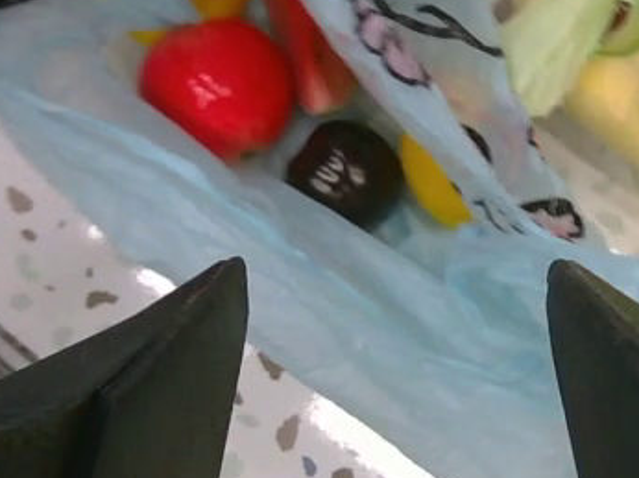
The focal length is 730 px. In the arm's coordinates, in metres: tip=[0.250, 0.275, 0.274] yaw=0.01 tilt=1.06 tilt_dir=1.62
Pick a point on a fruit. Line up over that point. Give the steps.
Fruit: at (217, 85)
Spot straight below the gripper: (432, 303)
Error right in the image ≈ -0.105 m
Error up in the image ≈ 0.106 m
Image right, in the arm's axes = (cos(yaw), sin(yaw)) = (cos(0.01), sin(0.01)) = (1.000, 0.010)
Image up, in the arm's axes = (-sin(yaw), cos(yaw)) = (-0.010, 1.000)
Move = error right × image right + error up × image up = -0.105 × (1.000, 0.010) + 0.106 × (-0.010, 1.000) = (-0.106, 0.105) m
Goal = tip + move = (0.250, 0.275) + (-0.106, 0.105) = (0.144, 0.380) m
Distance to move = √((-0.106)² + 0.105²) = 0.149 m
Already lined up (within 0.02 m)? 0.149 ≥ 0.02, so no
